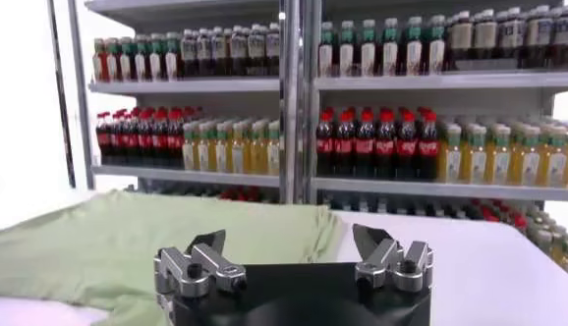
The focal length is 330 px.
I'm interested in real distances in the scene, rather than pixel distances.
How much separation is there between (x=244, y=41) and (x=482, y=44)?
0.514 metres

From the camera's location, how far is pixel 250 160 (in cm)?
78.1

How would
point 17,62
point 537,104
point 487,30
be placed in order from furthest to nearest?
point 17,62 → point 537,104 → point 487,30

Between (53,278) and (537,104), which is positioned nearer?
(53,278)

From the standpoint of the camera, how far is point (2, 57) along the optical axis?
6.603ft

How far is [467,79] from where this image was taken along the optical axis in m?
0.638

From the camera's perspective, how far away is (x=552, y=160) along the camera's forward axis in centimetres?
63.3

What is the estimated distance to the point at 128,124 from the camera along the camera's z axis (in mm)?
873

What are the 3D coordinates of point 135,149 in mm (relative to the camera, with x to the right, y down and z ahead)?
(-403, -36, 878)

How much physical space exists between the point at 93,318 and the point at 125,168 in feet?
2.115

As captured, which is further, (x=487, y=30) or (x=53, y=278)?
(x=487, y=30)

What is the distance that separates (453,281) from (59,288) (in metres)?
0.399

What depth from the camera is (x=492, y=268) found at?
359 mm

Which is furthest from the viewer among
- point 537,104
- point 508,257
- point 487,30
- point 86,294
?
point 537,104

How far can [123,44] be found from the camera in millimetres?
876

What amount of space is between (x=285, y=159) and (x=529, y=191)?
49.2cm

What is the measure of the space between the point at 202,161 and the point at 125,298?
0.524m

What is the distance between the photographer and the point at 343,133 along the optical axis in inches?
28.75

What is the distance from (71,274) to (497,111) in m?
0.938

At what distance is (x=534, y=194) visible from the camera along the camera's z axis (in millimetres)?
645

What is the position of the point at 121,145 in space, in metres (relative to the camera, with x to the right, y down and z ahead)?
(-0.442, -0.047, 0.881)

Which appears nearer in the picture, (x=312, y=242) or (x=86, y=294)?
(x=86, y=294)

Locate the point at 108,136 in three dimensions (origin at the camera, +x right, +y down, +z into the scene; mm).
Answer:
(-477, -71, 880)
